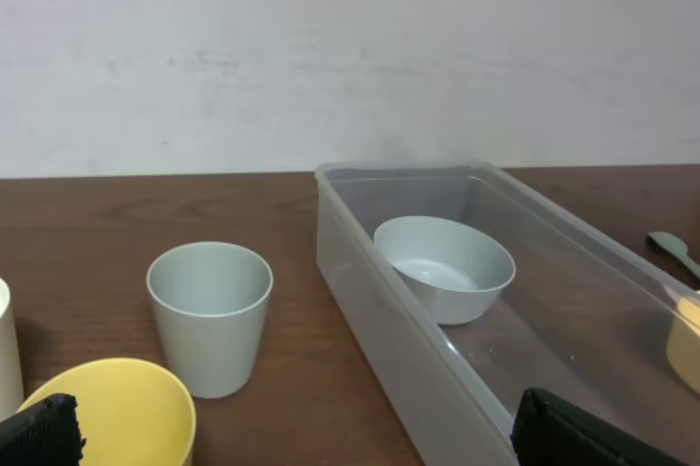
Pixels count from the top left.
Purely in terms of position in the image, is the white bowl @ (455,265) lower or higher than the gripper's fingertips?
higher
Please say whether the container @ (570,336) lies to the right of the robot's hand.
yes
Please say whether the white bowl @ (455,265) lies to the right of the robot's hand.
yes
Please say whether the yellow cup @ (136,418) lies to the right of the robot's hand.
no
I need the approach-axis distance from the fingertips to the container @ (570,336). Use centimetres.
about 22.3 centimetres
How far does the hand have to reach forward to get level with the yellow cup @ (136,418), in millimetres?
about 101 millimetres
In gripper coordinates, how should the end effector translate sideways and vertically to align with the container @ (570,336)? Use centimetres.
right: 22.4 centimetres, down: 14.4 centimetres
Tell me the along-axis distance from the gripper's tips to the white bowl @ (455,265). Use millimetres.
about 305 millimetres
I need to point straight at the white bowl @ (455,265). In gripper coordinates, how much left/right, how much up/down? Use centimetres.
right: 15.6 centimetres, down: 12.5 centimetres
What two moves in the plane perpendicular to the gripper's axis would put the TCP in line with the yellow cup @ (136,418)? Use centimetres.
left: 7.7 centimetres, down: 10.7 centimetres
